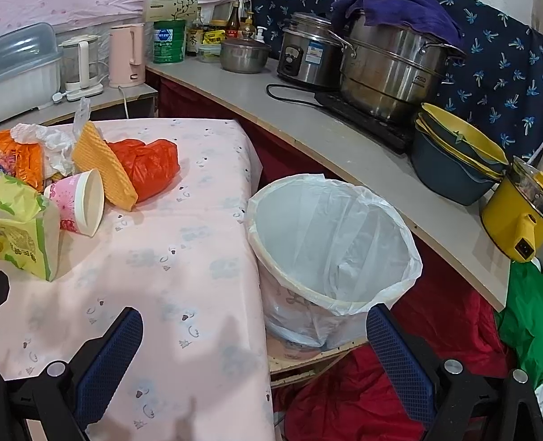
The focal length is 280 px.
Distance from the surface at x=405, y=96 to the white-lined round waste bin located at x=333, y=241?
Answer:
397 mm
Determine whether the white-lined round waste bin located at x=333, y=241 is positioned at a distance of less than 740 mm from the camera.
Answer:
yep
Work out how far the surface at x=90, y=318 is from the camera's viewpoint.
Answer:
226 mm
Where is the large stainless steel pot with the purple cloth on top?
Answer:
It is on a black cooktop on the counter.
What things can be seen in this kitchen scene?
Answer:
Lined bin, table, paper cup, plastic bags, metal pots, basins, kettle, counter
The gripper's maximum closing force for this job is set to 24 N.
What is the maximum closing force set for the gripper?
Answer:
The maximum closing force is 24 N.
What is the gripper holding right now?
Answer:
Nothing
